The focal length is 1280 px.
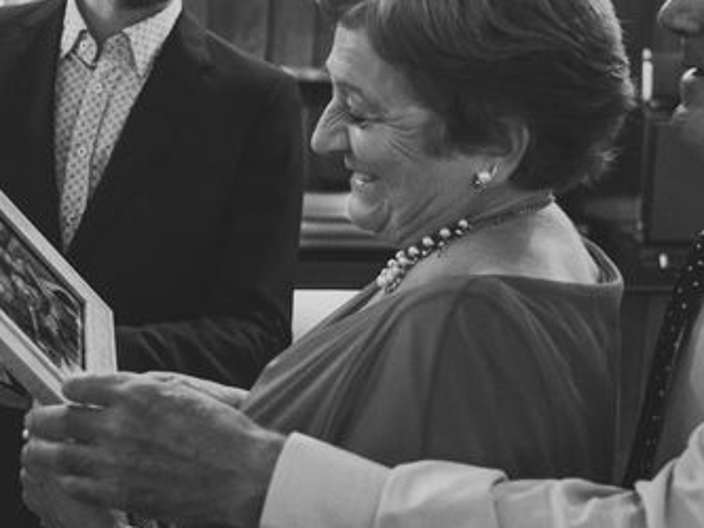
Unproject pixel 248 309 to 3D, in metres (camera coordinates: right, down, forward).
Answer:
(-0.15, 0.07, 1.90)

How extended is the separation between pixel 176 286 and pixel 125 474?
2.67ft

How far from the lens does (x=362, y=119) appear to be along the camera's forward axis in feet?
4.01

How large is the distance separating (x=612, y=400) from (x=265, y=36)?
5517mm

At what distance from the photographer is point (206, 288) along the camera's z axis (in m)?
1.92

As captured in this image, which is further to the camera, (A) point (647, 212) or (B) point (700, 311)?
(A) point (647, 212)

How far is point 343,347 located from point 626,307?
2274mm

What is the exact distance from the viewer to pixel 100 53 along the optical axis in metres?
1.94

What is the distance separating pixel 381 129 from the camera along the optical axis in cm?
121

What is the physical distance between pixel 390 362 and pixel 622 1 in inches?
246

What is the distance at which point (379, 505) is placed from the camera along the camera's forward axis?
103cm

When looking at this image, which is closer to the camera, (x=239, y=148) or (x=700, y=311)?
(x=700, y=311)

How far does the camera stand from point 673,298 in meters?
1.29

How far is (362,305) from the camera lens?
1363mm

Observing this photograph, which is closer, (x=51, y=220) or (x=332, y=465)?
(x=332, y=465)

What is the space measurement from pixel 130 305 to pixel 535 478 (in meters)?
0.89

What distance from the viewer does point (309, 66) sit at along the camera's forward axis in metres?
6.65

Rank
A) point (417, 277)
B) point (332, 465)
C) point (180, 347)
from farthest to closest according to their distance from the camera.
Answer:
point (180, 347)
point (417, 277)
point (332, 465)

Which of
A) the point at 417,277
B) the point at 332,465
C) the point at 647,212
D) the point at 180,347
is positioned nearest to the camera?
the point at 332,465

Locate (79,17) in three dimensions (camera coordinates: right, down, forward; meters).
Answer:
(-0.42, -0.38, 1.95)

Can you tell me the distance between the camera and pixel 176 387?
110 centimetres

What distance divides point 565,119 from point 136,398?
47 cm

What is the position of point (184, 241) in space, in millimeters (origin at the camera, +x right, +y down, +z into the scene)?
(-246, -33, 1877)
